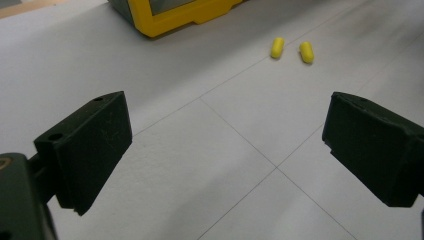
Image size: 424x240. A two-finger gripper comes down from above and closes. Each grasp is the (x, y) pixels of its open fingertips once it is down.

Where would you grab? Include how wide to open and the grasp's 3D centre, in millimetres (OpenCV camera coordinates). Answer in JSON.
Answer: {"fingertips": [[289, 56], [320, 55]], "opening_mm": 34, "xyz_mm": [102, -69, 234]}

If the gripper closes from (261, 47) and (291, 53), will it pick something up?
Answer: Yes

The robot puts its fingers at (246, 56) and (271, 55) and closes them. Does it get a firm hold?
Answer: No

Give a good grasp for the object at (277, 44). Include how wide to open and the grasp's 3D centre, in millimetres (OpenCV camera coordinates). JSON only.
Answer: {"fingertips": [[261, 48], [291, 54]], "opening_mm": 34, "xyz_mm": [72, -75, 239]}

